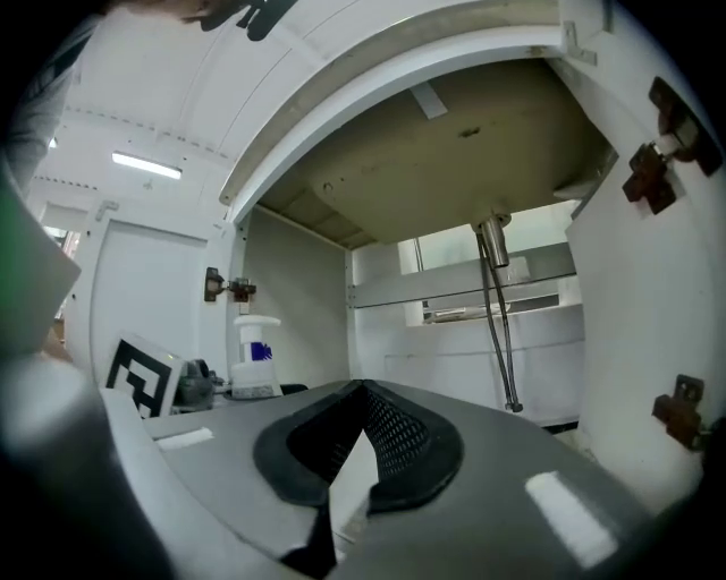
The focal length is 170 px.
Operator: What's the depth of the spot at pixel [327, 233] in this frame? No need to be exact.
Robot: Around 553 millimetres.
Operator: If you stretched a string from the spot at pixel [361, 287] straight to the spot at pixel [273, 188], how long would it be? No need to be exact.
Robot: Around 415 millimetres.
Operator: what is distance of the spot at pixel [273, 188] to the camera
No need to be exact.
Robot: Around 336 millimetres.
Operator: Measure the spot at pixel [478, 280] to the spot at pixel [324, 377], straight line. No need to be exact.
Robot: Around 512 millimetres.
